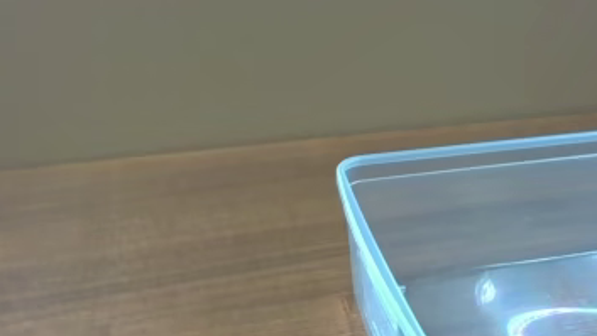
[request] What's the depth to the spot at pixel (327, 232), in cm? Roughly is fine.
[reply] approx. 45cm
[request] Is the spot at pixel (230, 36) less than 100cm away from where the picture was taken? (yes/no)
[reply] yes
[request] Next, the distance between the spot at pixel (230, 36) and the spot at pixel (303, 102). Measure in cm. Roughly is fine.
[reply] approx. 11cm
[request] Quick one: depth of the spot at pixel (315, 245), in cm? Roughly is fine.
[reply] approx. 44cm
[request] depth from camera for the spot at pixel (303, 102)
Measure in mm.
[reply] approx. 617mm
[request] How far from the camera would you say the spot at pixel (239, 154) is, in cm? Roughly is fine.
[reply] approx. 60cm
